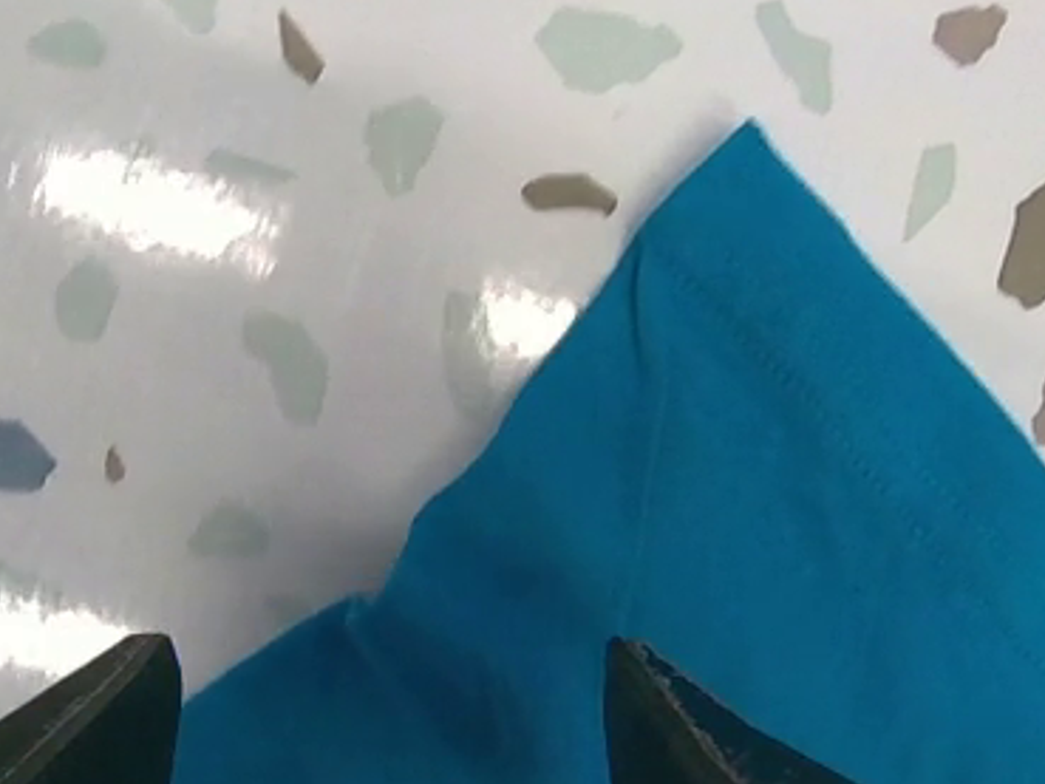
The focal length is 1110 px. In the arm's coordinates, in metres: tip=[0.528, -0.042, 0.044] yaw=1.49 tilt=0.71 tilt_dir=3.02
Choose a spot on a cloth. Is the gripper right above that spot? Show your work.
Cloth: at (754, 479)
Going straight down, the gripper lands at: (388, 609)
Gap right in the image ≈ 0.058 m
Gap up in the image ≈ 0.021 m
Image right, in the arm's axes = (cos(yaw), sin(yaw)) = (cos(1.49), sin(1.49)) = (0.081, 0.997)
Image up, in the arm's axes = (-sin(yaw), cos(yaw)) = (-0.997, 0.081)
Move = gap right × image right + gap up × image up = 0.058 × (0.081, 0.997) + 0.021 × (-0.997, 0.081) = (-0.016, 0.060) m
Target = tip + move = (0.528, -0.042) + (-0.016, 0.060) = (0.512, 0.018) m
Distance to move = √((-0.016)² + 0.060²) = 0.062 m
Lined up (within 0.02 m)? 0.062 ≥ 0.02, so no
